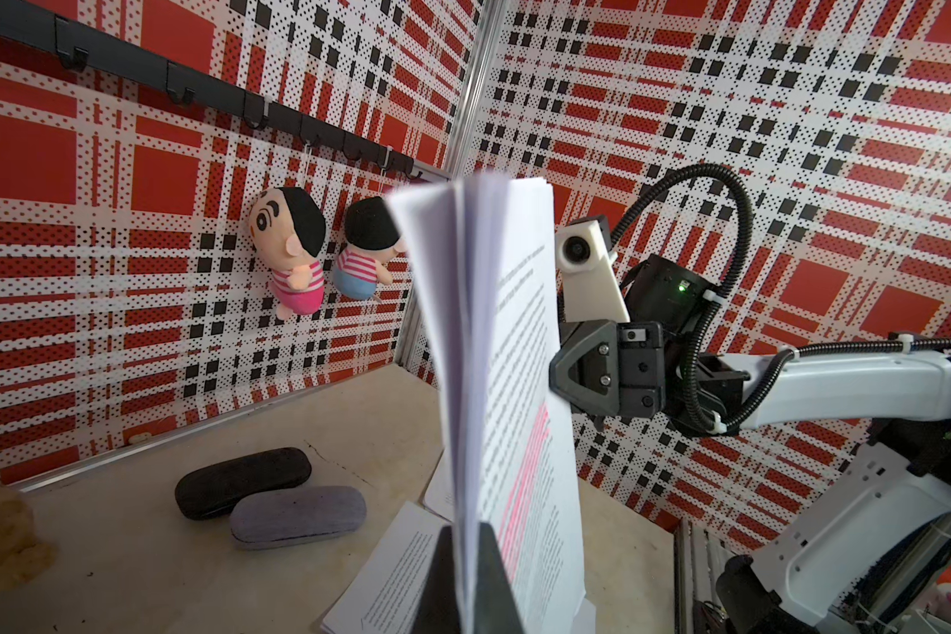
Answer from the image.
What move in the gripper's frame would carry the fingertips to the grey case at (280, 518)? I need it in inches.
8.7 inches left, 12.0 inches down and 9.7 inches forward
